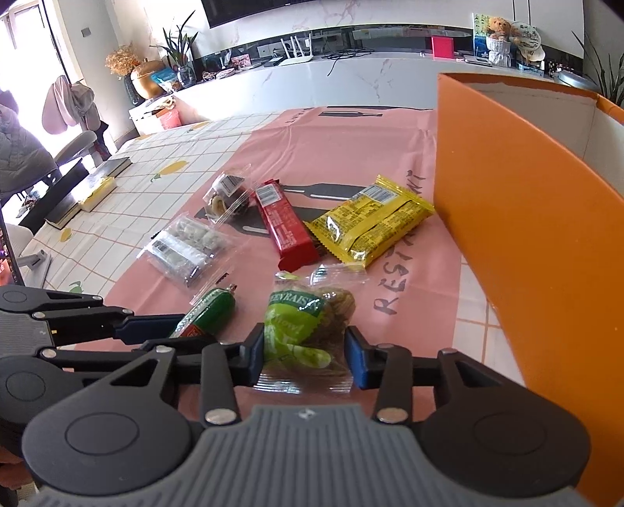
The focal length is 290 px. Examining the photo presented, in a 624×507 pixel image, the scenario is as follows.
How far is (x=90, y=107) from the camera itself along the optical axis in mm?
1246

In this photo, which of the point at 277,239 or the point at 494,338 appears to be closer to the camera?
the point at 494,338

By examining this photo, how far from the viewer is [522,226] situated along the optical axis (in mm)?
117

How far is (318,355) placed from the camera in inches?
4.78

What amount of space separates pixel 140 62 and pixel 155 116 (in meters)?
0.735

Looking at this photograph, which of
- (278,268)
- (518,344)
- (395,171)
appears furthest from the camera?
(395,171)

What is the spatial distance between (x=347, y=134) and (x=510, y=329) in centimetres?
30.3

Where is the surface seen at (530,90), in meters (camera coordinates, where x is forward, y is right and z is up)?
(0.152, 0.180, 0.140)

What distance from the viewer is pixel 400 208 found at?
0.713ft

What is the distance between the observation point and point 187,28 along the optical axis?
1532mm

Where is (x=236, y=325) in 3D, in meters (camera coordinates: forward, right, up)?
(0.193, -0.049, -0.042)

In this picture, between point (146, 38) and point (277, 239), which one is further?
point (146, 38)

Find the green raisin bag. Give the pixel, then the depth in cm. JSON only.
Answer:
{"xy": [304, 332], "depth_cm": 12.6}

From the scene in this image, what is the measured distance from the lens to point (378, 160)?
297mm

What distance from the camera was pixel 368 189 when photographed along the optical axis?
0.243 meters

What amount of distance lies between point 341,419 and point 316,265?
0.161m

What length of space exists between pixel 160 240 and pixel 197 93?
2.017 m

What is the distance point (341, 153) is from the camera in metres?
0.321
